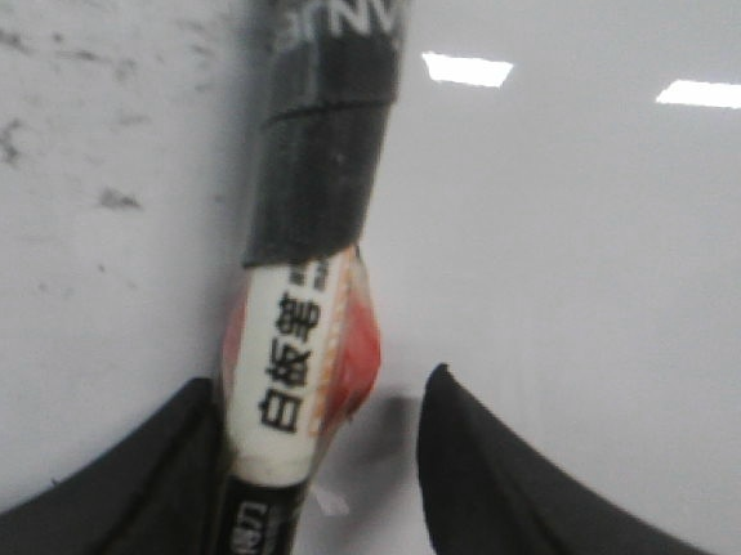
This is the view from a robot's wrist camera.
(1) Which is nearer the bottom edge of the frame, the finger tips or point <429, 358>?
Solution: The finger tips are closer to the bottom edge than point <429, 358>.
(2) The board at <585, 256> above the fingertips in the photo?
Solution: Yes.
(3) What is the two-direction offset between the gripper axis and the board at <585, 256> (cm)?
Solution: The offset is 5.1 cm right and 3.2 cm up.
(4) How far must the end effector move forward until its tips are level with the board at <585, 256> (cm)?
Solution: 2.2 cm forward.
